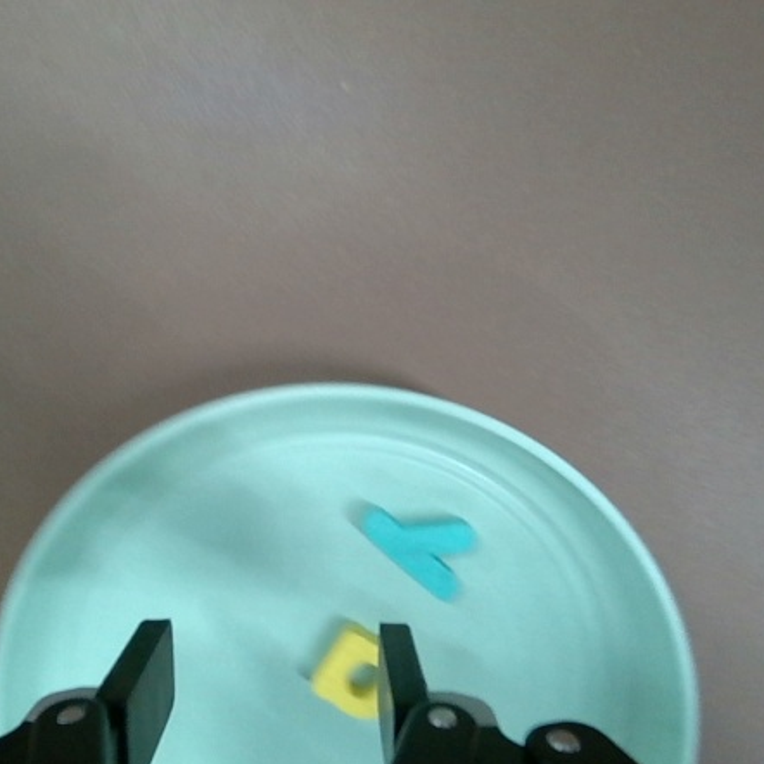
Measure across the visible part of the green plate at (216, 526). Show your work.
Actual size ≈ 18.3 cm
Edges: (2, 606), (674, 606)
Size in pixels = 674 − 2 = 672 px
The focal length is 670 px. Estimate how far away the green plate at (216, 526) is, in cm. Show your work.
Depth = focal length × actual size ÷ size in pixels = 670 × 18.3 ÷ 672 = 18.2 cm
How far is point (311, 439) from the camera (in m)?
0.194
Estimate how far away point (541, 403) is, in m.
0.198
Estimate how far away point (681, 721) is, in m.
0.182
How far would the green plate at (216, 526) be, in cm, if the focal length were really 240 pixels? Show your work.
Depth = focal length × actual size ÷ size in pixels = 240 × 18.3 ÷ 672 = 6.5 cm
